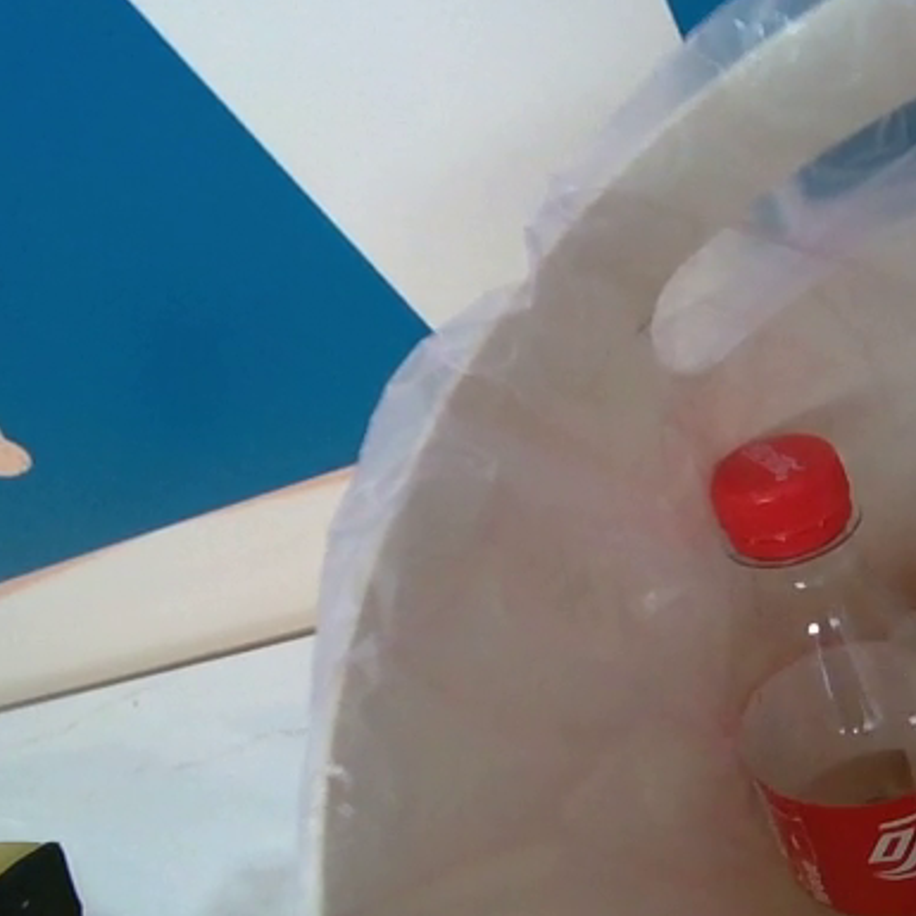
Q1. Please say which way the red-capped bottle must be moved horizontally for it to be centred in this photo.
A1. Left.

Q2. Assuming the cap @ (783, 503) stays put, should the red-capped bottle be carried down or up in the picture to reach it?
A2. Up.

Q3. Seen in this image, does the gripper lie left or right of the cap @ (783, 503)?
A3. Left.

